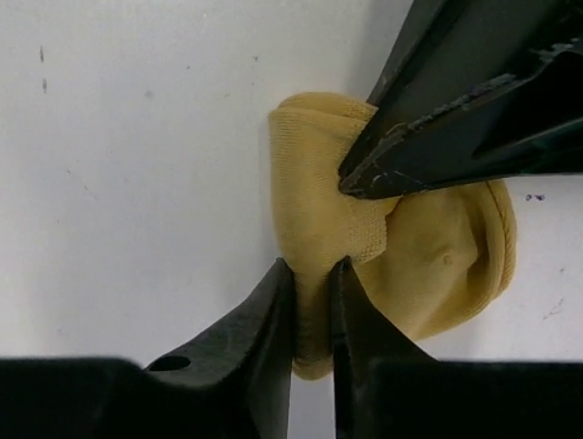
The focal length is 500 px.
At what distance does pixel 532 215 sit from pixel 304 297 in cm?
8.2

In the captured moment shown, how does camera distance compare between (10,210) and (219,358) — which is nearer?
(219,358)

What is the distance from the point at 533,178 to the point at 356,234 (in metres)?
0.064

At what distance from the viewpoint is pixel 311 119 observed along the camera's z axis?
127 mm

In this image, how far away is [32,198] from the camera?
0.149m

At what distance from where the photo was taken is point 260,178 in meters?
0.149

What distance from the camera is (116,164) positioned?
5.76 inches

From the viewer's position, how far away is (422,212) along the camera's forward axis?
14.0 cm

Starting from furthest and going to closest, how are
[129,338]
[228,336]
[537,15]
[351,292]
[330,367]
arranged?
[129,338], [330,367], [351,292], [228,336], [537,15]

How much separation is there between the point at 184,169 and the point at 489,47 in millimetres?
96

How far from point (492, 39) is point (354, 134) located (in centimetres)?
5.5

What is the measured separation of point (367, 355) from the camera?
0.078 m

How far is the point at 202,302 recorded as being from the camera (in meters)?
0.162

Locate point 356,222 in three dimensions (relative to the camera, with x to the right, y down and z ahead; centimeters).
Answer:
(1.8, 0.1, 13.4)

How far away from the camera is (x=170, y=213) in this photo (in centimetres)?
15.2

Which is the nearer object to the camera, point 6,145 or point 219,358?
point 219,358

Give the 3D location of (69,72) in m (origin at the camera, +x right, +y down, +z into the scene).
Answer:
(-0.060, -0.040, 0.137)

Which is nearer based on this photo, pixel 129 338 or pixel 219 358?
pixel 219 358

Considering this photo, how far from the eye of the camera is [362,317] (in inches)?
3.84

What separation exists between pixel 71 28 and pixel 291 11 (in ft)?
0.192

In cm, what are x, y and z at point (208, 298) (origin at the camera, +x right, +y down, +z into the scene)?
(-2.6, 2.5, 16.2)

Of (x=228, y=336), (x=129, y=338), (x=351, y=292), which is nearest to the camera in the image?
(x=228, y=336)

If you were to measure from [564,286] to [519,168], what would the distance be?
0.074 meters
